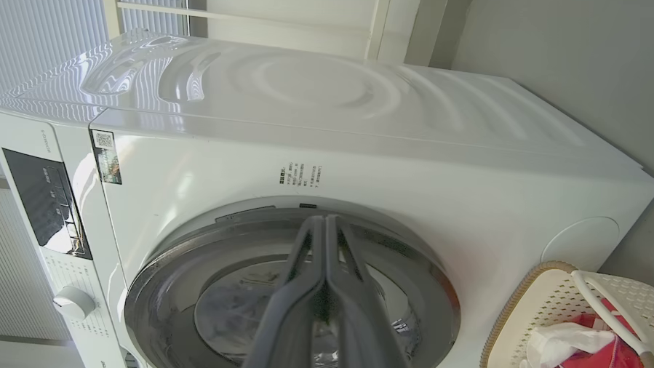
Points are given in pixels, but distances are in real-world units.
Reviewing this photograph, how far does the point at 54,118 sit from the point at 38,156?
0.062m

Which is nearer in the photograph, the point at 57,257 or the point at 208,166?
the point at 208,166

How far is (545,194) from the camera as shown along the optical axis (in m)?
0.435

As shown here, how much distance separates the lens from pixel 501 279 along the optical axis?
0.493m

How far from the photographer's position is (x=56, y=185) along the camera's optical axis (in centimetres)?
43.3

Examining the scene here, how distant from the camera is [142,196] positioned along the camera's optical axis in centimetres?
42.6

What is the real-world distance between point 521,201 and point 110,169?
489 millimetres

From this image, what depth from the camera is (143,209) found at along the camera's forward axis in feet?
1.431

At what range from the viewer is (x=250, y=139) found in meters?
0.399

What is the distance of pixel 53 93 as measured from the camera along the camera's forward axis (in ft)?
1.477

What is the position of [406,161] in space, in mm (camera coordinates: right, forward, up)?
(87, 404, 25)

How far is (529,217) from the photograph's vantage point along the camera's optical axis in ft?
1.464

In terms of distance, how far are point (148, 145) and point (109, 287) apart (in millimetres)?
247

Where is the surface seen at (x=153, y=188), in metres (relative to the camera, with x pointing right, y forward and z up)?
(-0.209, 0.421, -0.006)

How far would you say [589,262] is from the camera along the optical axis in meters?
0.471

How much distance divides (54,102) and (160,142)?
16.6 centimetres

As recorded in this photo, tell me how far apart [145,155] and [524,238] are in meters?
0.476

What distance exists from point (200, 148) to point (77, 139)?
143 mm

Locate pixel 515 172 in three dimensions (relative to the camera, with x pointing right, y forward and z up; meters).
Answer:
(0.218, 0.422, 0.013)
